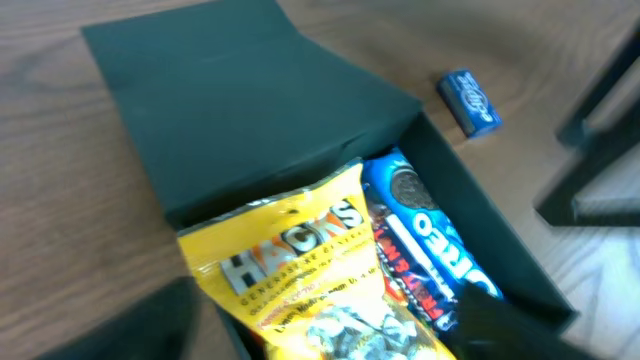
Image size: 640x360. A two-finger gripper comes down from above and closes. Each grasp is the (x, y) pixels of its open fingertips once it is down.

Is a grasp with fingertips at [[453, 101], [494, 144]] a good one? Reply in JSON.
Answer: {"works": false, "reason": "finger_hits_object"}

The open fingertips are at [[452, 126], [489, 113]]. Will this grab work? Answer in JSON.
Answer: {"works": true}

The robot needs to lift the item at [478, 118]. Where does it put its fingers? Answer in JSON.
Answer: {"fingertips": [[436, 79], [492, 135]]}

